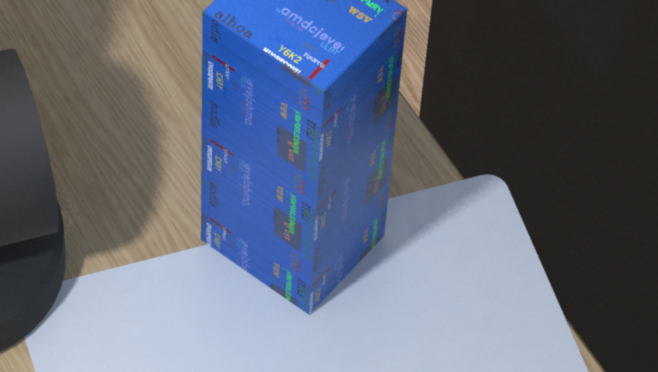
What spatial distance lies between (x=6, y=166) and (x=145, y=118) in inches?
7.71

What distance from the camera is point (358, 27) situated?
144.5 cm

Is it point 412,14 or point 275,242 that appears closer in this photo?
point 275,242

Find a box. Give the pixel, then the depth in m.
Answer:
(298,136), 1.468 m

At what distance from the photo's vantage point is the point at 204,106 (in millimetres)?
1512

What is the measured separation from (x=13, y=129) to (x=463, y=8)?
0.818 m

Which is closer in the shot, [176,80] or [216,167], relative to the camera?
[216,167]

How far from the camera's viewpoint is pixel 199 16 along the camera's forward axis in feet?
5.604

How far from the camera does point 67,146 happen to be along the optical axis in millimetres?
1652

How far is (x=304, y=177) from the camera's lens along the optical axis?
4.898ft

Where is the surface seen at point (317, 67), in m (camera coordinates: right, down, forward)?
(-0.006, -0.059, 1.430)

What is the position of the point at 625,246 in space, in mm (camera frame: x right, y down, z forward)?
(221, 45, 2160)

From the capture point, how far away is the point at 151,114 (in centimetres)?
166.7

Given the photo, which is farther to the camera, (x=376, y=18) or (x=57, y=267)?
(x=57, y=267)

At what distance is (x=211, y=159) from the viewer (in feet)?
5.072

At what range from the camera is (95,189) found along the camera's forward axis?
1636 millimetres

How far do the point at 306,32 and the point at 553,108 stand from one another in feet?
2.474

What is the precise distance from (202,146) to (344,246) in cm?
10.0
